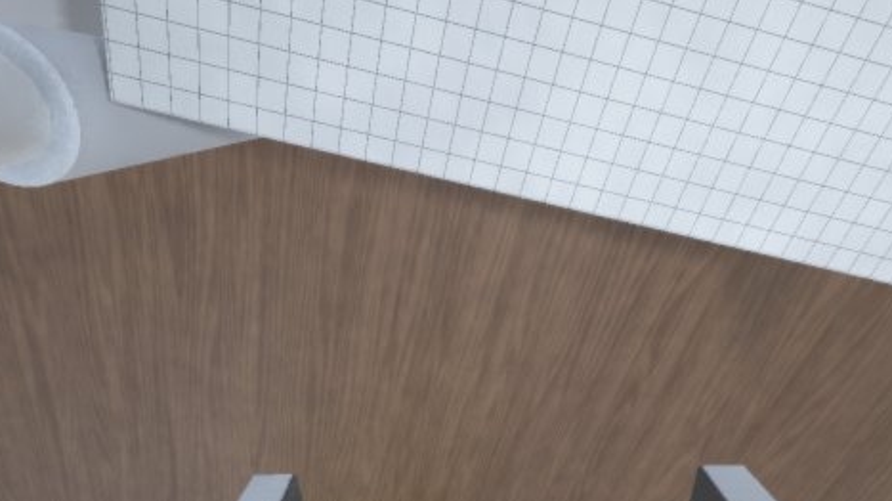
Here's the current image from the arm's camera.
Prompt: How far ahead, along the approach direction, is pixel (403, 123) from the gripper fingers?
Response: 8.4 in

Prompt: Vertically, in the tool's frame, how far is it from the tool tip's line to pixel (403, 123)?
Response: Up: 3.1 in

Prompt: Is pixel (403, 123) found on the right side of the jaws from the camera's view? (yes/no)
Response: No

